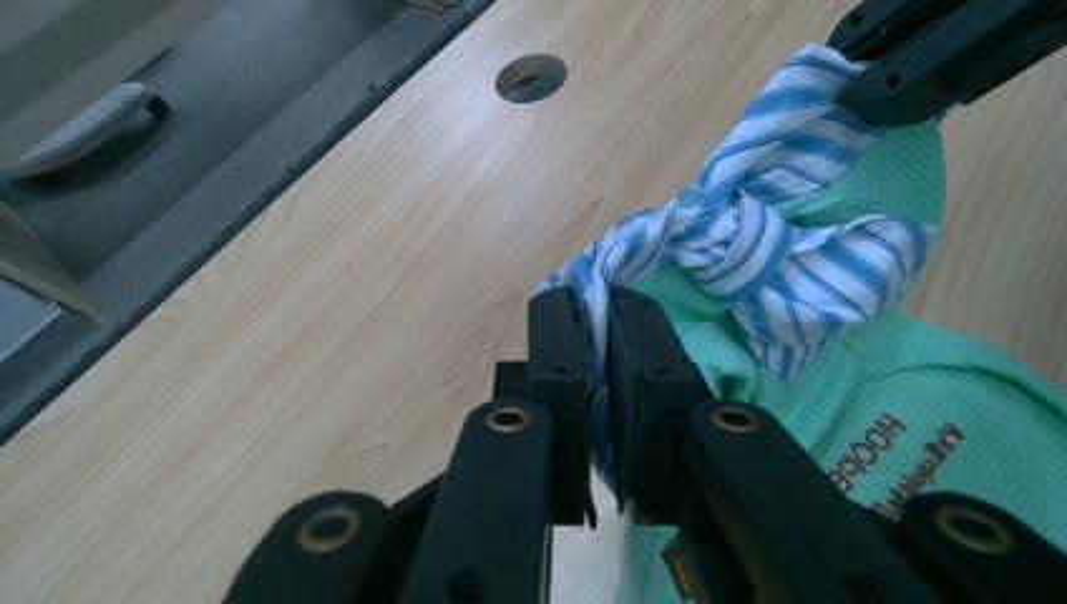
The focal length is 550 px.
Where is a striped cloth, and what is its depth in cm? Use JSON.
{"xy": [801, 280], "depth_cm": 11.2}
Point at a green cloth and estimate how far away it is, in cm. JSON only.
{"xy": [917, 411], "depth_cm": 20.1}
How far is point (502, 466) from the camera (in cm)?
6.2
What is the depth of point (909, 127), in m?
0.125
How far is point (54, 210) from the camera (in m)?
1.338
